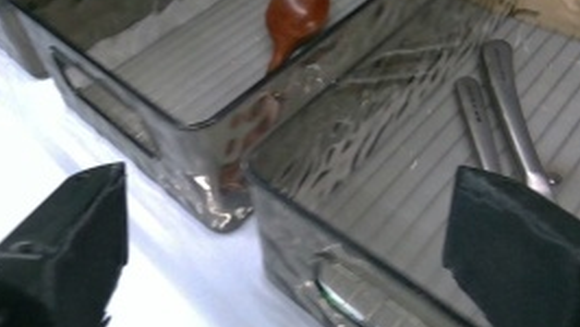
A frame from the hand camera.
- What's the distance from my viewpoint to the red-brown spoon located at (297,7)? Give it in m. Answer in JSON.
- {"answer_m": 0.310}
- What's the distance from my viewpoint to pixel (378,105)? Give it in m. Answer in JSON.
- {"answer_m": 0.236}
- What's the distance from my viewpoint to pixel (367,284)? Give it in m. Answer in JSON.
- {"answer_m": 0.145}
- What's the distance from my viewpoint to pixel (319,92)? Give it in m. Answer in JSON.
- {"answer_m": 0.194}
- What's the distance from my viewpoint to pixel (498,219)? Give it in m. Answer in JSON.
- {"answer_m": 0.086}
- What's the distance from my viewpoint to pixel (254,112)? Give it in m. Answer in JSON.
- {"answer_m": 0.182}
